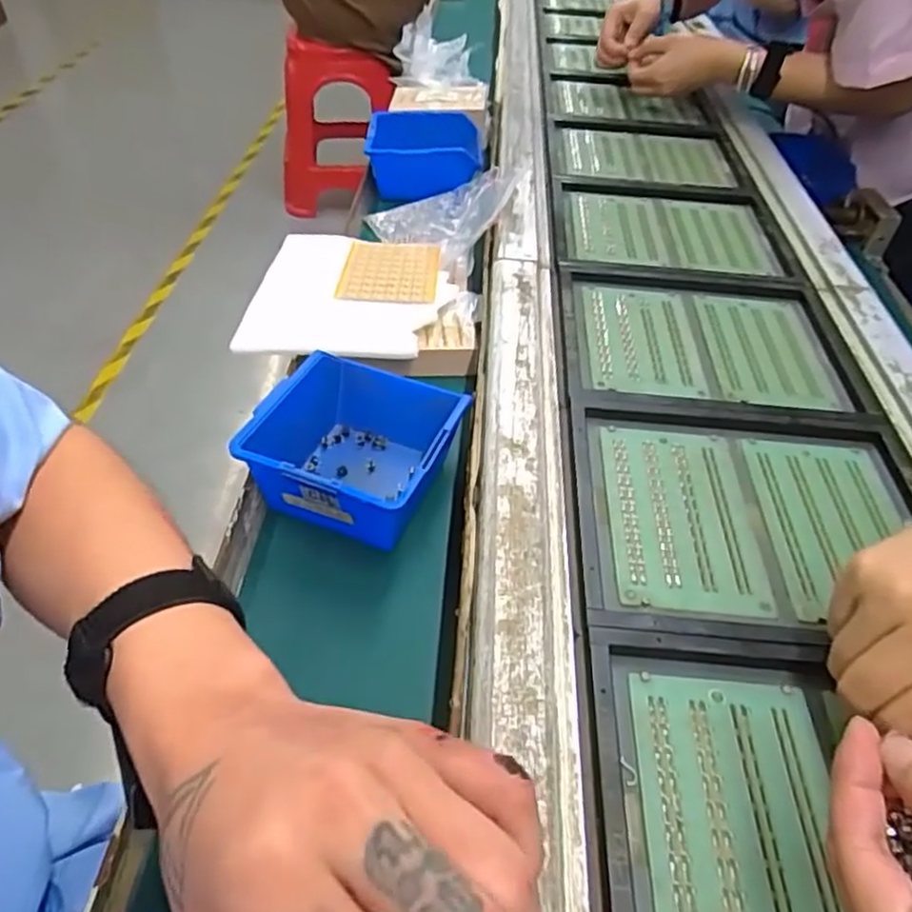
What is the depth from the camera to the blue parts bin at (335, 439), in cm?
47.6
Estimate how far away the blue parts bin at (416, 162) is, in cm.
83.1
